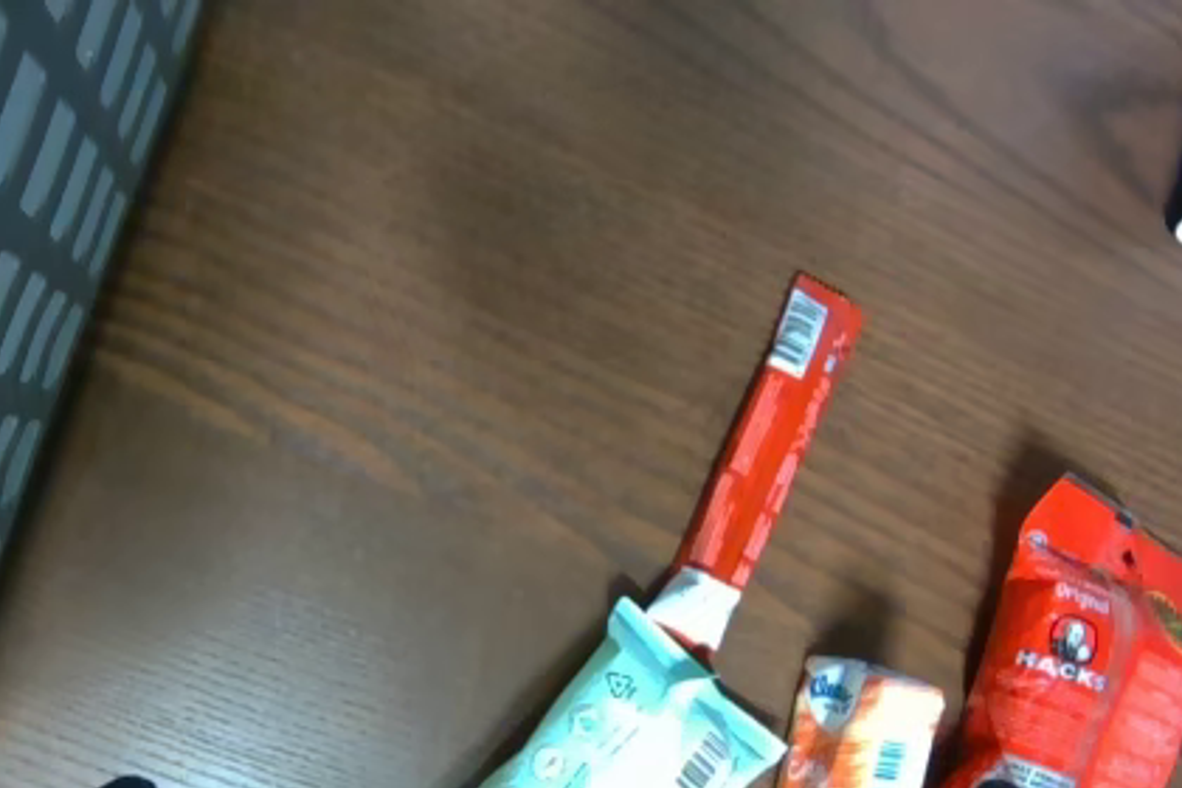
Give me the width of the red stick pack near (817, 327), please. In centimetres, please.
I'd say 2.8cm.

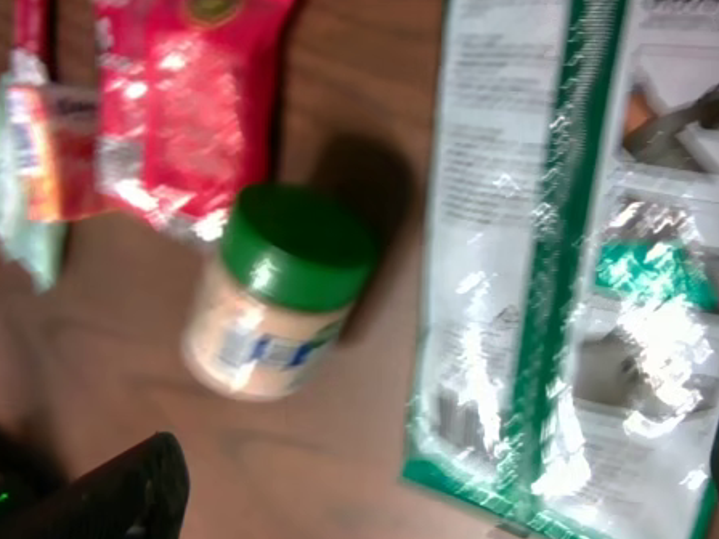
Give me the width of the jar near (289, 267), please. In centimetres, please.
I'd say 6.3cm.

